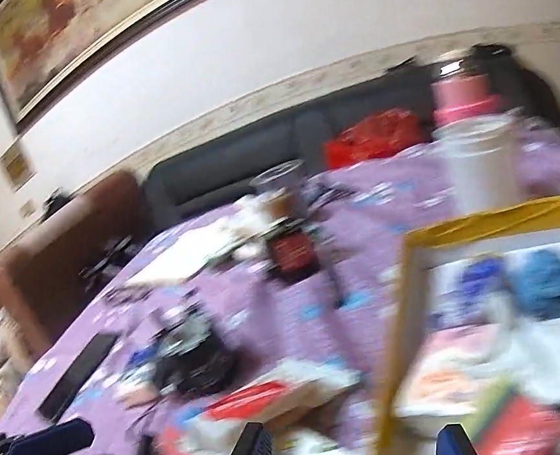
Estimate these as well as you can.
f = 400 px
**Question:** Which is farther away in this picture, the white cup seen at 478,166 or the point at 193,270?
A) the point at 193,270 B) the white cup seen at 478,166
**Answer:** A

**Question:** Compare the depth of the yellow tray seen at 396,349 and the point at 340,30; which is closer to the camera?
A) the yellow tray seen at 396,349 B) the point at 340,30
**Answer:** A

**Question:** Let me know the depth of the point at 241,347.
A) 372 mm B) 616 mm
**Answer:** A

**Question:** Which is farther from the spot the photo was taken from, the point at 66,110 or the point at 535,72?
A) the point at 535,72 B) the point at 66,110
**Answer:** B

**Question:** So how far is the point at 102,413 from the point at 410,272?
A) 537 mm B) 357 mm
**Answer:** B

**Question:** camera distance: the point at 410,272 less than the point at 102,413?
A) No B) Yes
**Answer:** B

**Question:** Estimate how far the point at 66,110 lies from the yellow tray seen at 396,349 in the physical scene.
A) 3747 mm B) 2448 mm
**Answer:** B

